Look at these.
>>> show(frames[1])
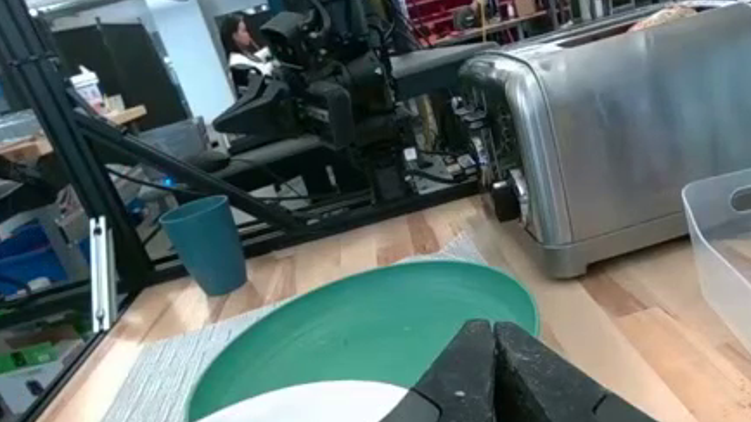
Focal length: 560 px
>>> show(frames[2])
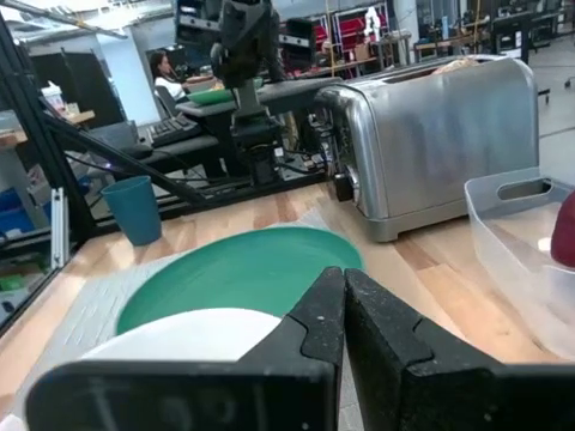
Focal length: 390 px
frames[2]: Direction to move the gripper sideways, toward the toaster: right.
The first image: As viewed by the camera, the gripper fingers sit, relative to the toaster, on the left.
